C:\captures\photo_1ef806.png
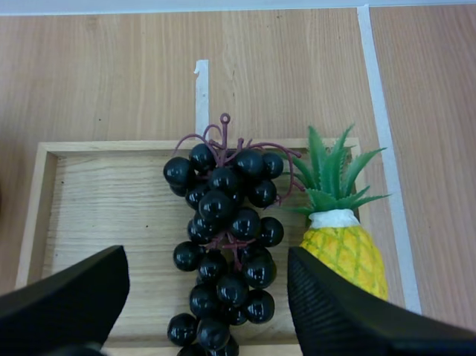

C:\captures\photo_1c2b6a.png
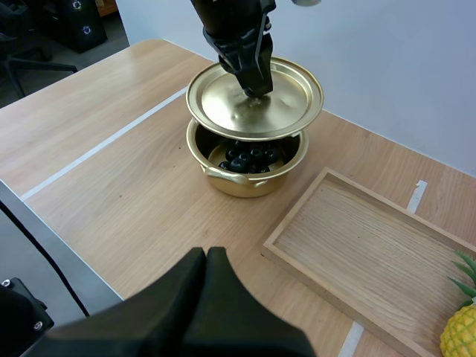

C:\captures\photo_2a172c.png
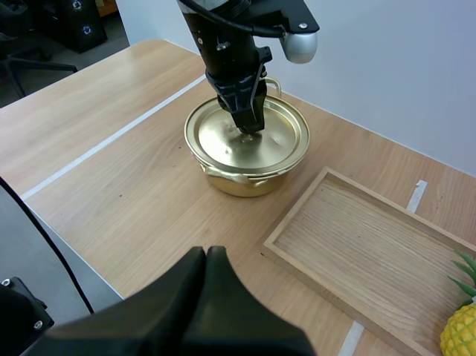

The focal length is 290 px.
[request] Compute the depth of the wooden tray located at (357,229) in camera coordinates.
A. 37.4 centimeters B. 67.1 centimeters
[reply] A
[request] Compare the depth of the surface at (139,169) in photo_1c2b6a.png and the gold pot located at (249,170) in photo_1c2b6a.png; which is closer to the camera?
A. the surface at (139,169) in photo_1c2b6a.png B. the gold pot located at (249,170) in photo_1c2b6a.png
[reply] B
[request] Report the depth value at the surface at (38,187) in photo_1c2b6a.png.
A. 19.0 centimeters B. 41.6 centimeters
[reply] B
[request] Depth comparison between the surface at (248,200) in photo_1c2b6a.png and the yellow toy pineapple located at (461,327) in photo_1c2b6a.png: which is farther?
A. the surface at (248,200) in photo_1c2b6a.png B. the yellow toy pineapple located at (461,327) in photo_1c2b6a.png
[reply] A
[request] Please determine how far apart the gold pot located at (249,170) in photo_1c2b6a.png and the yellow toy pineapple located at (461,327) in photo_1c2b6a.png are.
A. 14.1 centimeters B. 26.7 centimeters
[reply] B
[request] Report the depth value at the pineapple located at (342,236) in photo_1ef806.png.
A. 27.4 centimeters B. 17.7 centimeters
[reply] B
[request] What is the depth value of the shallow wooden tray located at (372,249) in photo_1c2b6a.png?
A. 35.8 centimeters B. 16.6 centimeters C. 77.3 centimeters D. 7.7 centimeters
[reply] A
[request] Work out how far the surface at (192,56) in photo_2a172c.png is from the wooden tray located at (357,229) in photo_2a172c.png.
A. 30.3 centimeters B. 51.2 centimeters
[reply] B
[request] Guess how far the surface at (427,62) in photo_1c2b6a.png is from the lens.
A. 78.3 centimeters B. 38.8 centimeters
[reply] B
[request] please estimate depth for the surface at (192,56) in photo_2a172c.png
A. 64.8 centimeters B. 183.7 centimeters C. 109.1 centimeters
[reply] A
